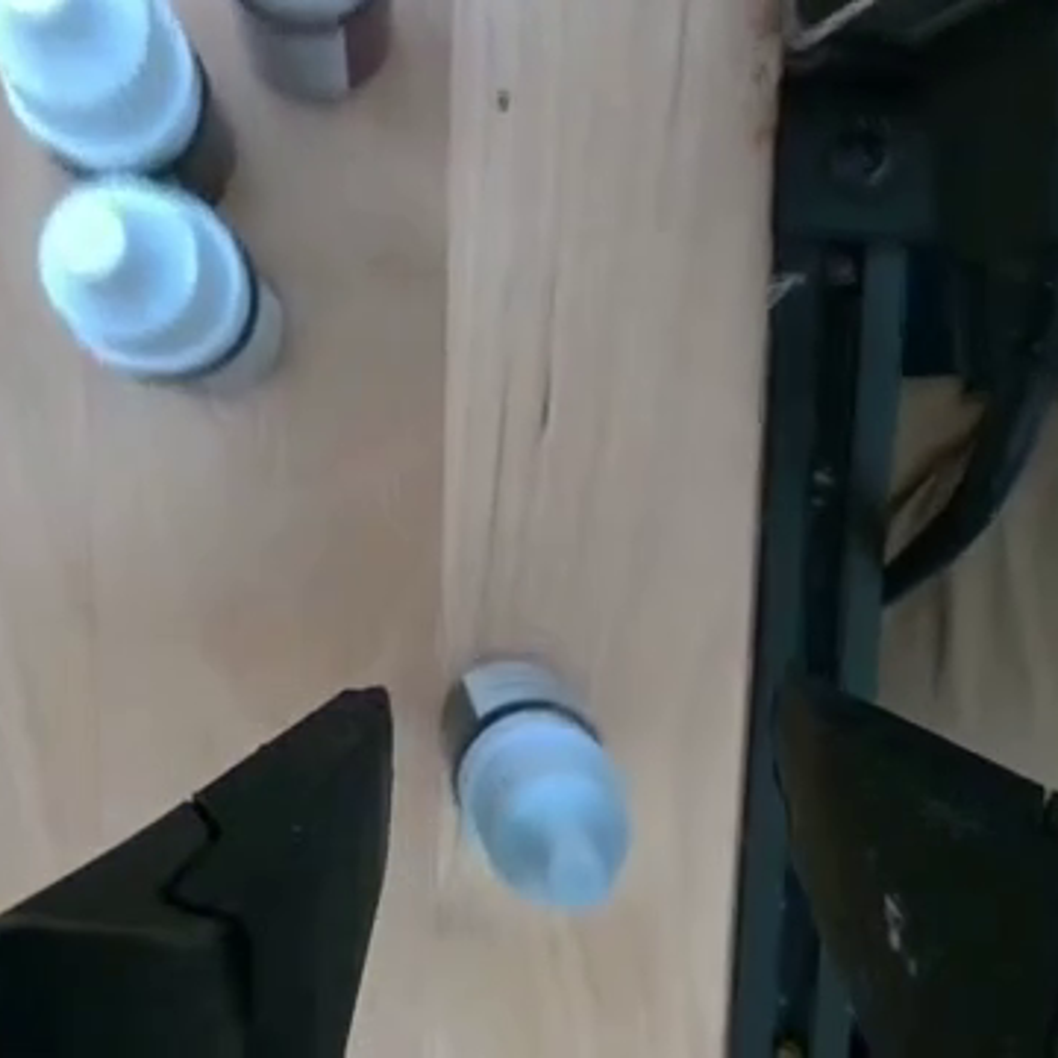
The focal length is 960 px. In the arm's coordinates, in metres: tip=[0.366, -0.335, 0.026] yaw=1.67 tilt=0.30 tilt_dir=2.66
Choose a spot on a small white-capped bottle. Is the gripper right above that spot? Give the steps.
Small white-capped bottle: pixel (157, 289)
Spot straight below the gripper: (574, 706)
Offset right in the picture ≈ -0.041 m
Offset up in the picture ≈ 0.043 m
Picture right, in the arm's axes = (cos(yaw), sin(yaw)) = (cos(1.67), sin(1.67)) = (-0.099, 0.995)
Picture up, in the arm's axes = (-sin(yaw), cos(yaw)) = (-0.995, -0.099)
Move = offset right × picture right + offset up × picture up = -0.041 × (-0.099, 0.995) + 0.043 × (-0.995, -0.099) = (-0.039, -0.045) m
Goal = tip + move = (0.366, -0.335) + (-0.039, -0.045) = (0.327, -0.380) m
Distance to move = √((-0.039)² + (-0.045)²) = 0.060 m
Lined up (within 0.02 m)? 0.060 ≥ 0.02, so no
